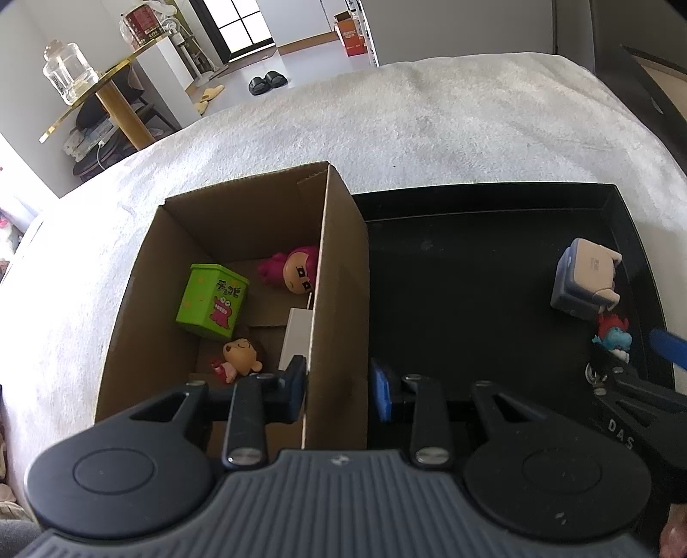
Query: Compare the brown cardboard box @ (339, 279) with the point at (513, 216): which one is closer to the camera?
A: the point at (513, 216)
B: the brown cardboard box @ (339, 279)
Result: B
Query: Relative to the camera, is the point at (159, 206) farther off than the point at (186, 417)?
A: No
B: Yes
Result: B
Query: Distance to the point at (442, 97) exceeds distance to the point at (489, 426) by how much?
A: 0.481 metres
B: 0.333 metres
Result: B
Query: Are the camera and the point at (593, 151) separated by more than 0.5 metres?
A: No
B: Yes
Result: A
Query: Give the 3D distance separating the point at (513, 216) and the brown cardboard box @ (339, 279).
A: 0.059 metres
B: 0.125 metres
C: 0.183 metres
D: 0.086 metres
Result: C
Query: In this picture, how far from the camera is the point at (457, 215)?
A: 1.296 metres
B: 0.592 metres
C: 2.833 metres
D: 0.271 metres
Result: D
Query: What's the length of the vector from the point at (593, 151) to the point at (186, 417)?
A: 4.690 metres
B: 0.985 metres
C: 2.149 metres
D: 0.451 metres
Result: D
